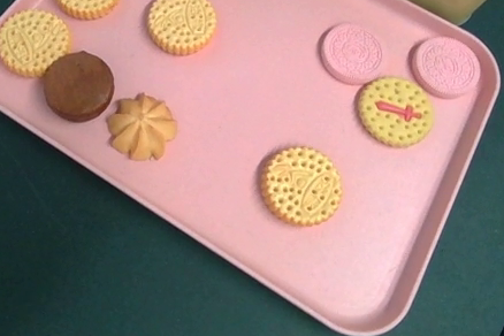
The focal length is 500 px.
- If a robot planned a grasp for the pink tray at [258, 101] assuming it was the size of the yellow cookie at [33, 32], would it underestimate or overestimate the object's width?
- Underestimate.
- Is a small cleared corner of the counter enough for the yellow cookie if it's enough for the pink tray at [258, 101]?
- Yes.
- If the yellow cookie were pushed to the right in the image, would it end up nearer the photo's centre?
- Yes.
